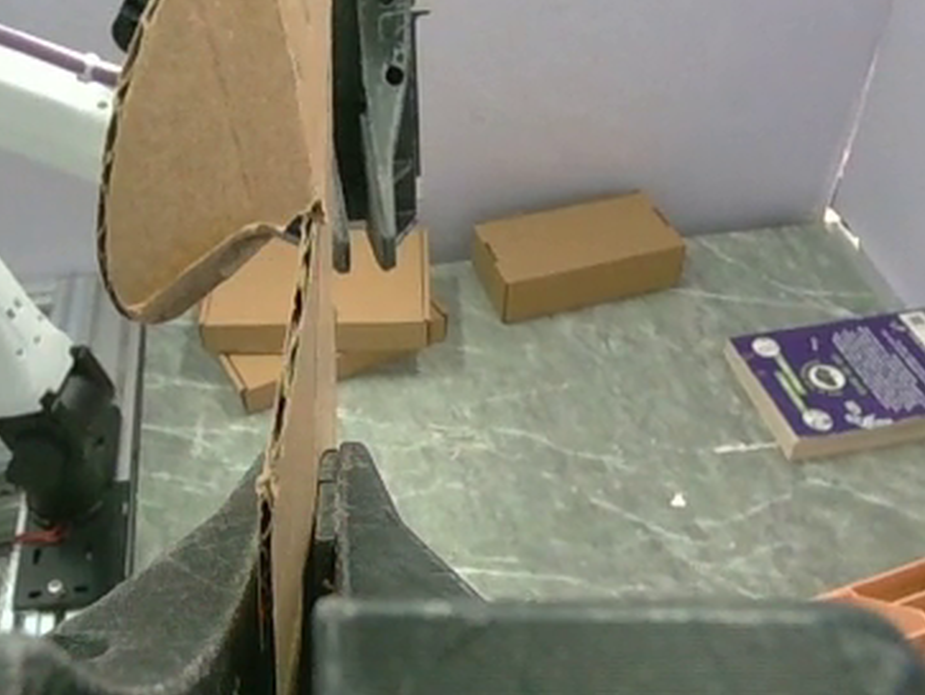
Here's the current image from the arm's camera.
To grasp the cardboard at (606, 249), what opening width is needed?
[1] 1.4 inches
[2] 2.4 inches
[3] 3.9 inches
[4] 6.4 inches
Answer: [3]
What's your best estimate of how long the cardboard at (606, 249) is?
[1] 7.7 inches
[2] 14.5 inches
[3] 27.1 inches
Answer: [1]
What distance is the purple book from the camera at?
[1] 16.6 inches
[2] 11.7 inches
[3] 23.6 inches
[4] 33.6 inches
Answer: [4]
